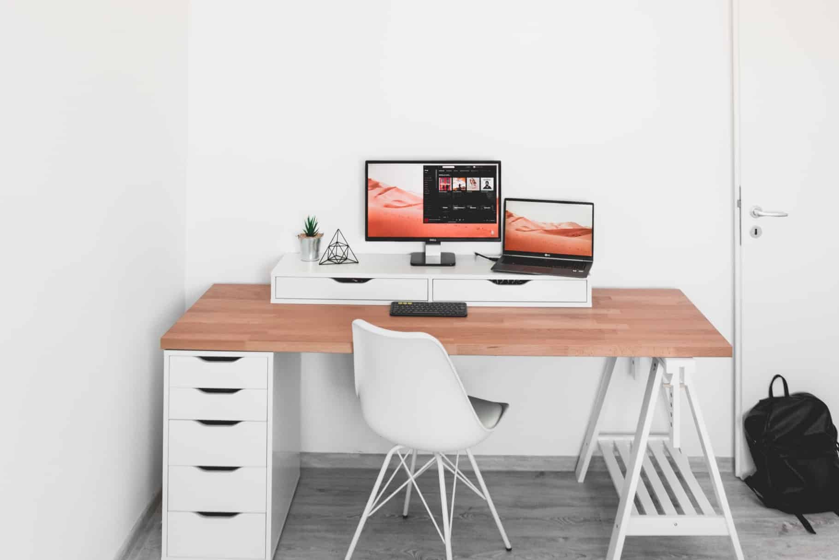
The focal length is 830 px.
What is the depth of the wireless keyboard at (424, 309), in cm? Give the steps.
Edges: (389, 309), (467, 309)
Actual size ≈ 26.0 cm
Apparent size = 467 - 389 = 78 px
Depth = focal length * actual size / apparent size = 830 * 26.0 / 78 = 276.7 cm
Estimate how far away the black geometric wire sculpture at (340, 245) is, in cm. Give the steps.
Edges: (319, 261), (358, 261)
Actual size ≈ 15.3 cm
Apparent size = 358 - 319 = 39 px
Depth = focal length * actual size / apparent size = 830 * 15.3 / 39 = 325.6 cm
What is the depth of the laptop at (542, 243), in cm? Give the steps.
Edges: (502, 238), (594, 238)
Actual size ≈ 33.7 cm
Apparent size = 594 - 502 = 92 px
Depth = focal length * actual size / apparent size = 830 * 33.7 / 92 = 304.0 cm
